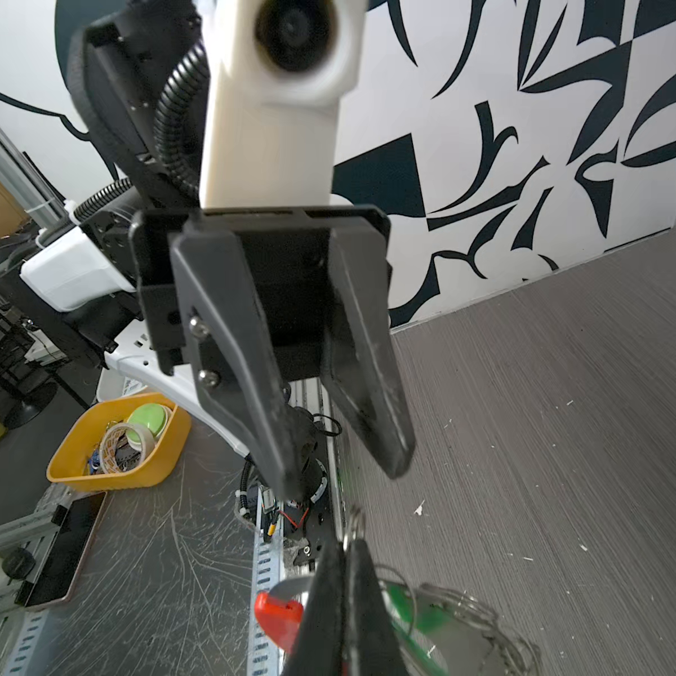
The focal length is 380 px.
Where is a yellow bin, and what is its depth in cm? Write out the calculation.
Position in the image: (66, 470)
Opposite edges: (58, 447), (187, 436)
Apparent size = √((187 − 58)² + (447 − 436)²) = 129 px
True size ≈ 25.2 cm
Distance from the camera = focal length × true size / apparent size = 380 × 25.2 / 129 = 74.2 cm
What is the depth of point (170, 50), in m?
0.16
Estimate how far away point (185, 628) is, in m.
0.48
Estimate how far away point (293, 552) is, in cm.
49.2
